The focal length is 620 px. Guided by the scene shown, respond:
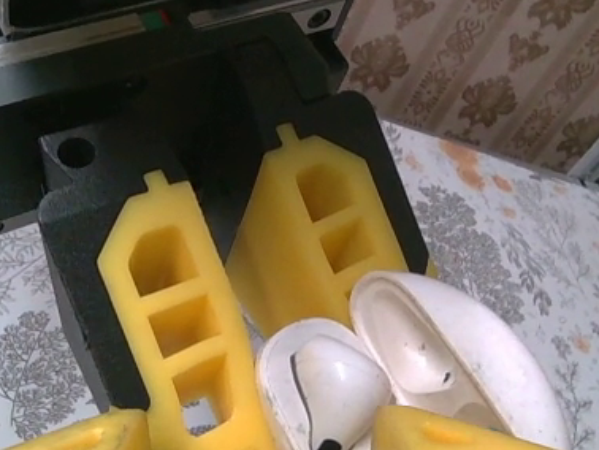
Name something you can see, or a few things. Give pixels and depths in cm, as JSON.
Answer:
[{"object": "earbud", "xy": [338, 395], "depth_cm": 9.8}]

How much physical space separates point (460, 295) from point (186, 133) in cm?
6.3

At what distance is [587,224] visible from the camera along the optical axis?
657 millimetres

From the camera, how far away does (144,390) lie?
0.320 feet

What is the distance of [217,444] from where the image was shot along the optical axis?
0.332 ft

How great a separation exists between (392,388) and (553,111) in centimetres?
72.2

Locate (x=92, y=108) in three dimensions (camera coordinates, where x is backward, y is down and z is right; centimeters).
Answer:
(-11.0, -2.1, -3.8)

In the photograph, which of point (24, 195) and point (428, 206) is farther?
point (428, 206)

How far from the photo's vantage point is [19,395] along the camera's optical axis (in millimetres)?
312

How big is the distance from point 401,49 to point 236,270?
0.594m

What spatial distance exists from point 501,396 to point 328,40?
92 mm

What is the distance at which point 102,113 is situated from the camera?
0.367ft

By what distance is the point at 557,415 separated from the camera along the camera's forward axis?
95 mm

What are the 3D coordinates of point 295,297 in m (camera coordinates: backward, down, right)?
(-0.123, 0.014, -0.001)

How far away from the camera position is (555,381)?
47.6 centimetres

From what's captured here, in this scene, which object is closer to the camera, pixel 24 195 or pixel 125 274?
pixel 125 274

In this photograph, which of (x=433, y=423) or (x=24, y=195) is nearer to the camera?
(x=433, y=423)

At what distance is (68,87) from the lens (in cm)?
10.3
